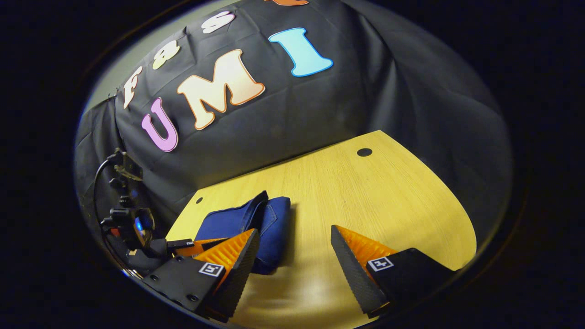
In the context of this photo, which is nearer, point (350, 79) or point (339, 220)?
point (339, 220)

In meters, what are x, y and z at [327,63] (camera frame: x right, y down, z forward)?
(0.137, -0.465, 0.421)

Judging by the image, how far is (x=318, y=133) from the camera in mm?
605

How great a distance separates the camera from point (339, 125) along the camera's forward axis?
585 mm

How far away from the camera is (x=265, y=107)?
530 mm

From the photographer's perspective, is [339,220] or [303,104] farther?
[303,104]

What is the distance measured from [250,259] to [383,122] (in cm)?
74.1

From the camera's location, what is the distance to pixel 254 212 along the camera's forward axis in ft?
1.097

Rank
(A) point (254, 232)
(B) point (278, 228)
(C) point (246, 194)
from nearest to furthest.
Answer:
1. (A) point (254, 232)
2. (B) point (278, 228)
3. (C) point (246, 194)

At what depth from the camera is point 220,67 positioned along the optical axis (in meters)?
0.404

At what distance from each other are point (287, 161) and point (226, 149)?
0.298m

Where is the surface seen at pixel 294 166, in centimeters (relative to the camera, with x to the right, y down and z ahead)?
(0.9, -1.1, 62.5)

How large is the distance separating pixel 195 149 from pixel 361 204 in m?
0.751

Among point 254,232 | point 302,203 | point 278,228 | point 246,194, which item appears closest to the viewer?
point 254,232

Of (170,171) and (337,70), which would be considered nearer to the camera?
(337,70)

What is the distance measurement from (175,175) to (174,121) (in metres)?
0.387

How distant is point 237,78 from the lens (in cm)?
44.8

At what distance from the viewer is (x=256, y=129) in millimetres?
585

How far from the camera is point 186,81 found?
41.1cm

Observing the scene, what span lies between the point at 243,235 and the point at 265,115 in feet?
1.749

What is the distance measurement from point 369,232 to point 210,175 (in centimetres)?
78.5

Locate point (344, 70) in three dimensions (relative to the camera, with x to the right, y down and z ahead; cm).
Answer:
(21.1, -44.7, 43.5)

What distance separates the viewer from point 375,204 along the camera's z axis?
320mm
